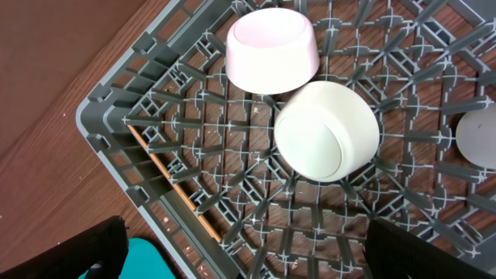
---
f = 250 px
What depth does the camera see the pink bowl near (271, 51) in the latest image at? Maybe 10.3 inches.
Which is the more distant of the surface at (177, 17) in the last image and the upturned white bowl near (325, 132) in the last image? The surface at (177, 17) in the last image sits farther back.
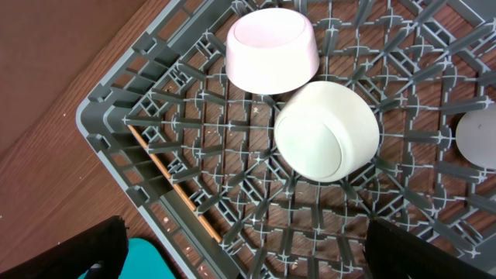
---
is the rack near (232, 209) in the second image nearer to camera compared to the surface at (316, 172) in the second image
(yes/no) no
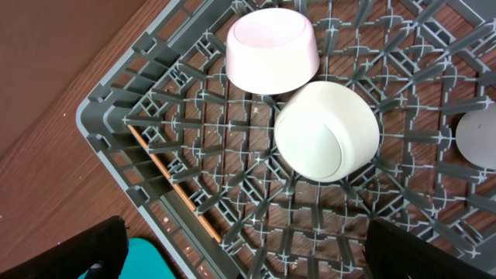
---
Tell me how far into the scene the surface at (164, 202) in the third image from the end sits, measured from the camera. That's 14.3 inches.
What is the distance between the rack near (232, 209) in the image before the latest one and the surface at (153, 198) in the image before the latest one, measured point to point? It comes to 4.7 inches.
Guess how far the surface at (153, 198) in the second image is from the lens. Around 13.9 inches.
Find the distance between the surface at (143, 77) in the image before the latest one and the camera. Close to 15.0 inches.
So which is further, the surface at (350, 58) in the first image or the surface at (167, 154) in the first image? It's the surface at (167, 154) in the first image.
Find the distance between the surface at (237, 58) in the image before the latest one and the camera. I'd estimate 11.1 inches.
